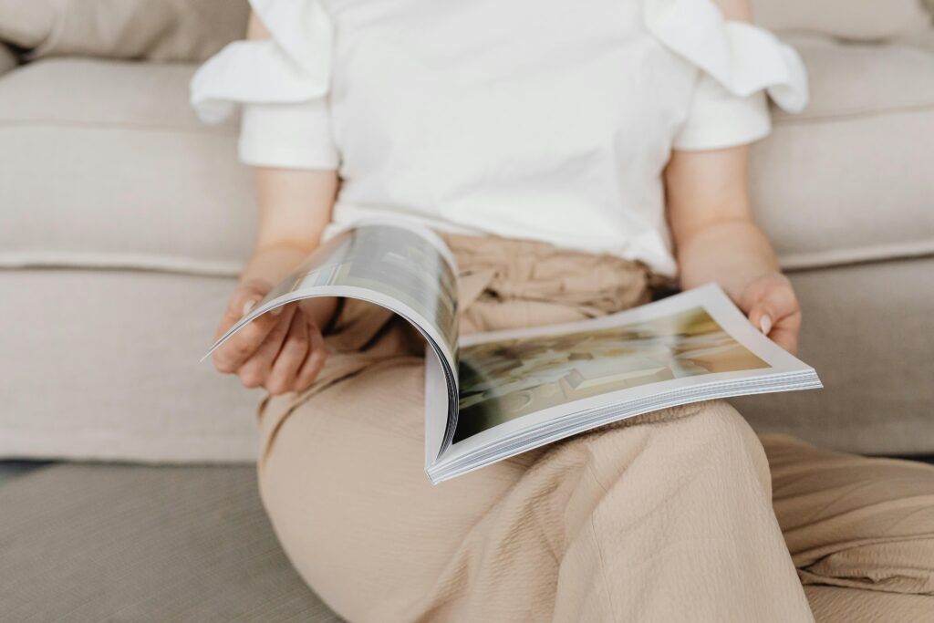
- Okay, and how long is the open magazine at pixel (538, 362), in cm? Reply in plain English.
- Probably 39.0 centimetres.
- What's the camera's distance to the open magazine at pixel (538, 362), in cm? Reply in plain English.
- It's 98.3 centimetres away.
